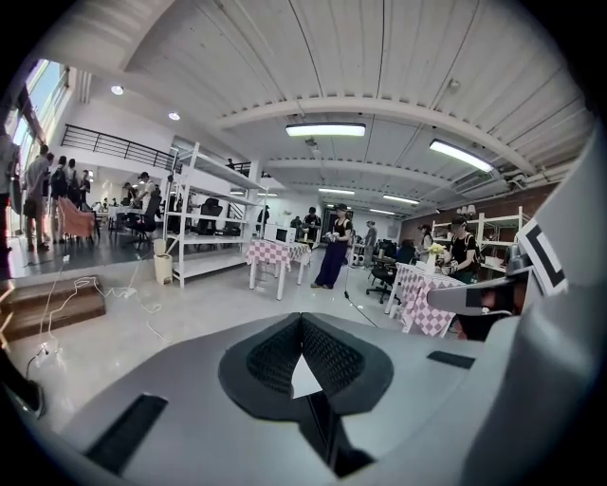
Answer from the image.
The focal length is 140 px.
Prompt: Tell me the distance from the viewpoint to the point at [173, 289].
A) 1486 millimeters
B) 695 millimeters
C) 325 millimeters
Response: A

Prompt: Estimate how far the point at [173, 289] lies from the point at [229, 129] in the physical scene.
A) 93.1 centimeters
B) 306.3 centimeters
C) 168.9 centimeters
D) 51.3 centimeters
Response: B

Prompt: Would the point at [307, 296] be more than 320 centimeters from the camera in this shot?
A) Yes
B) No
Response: B

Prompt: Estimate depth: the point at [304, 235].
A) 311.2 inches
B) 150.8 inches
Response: B

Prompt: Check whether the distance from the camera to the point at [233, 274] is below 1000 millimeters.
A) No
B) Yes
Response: A

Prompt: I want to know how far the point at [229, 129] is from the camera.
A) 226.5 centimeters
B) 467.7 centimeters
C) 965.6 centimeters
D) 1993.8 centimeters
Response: A

